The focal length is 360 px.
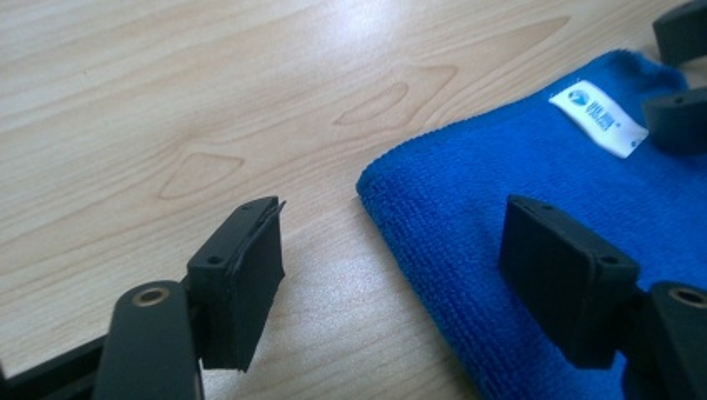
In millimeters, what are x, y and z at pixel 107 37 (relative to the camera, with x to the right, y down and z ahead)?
(-106, -70, 154)

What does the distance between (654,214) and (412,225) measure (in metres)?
0.078

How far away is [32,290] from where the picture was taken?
0.357 feet

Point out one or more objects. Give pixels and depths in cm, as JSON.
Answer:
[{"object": "towel", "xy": [534, 167], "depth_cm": 11.6}]

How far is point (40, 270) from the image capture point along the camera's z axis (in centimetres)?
11.1

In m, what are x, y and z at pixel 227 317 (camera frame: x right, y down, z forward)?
(-0.023, 0.022, 0.066)

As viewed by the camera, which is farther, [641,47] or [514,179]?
[641,47]

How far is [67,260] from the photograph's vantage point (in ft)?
0.371

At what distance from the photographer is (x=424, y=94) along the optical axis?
0.151 meters

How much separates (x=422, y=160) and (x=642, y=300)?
2.38 inches

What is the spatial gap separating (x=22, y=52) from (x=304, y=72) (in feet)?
0.380

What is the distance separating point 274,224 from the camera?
8.7cm

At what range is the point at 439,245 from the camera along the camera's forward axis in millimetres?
95

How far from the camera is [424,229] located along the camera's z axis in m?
0.099

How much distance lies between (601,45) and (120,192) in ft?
0.707

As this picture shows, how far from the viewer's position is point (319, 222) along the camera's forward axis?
12.4 cm

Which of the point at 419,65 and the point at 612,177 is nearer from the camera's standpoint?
the point at 612,177
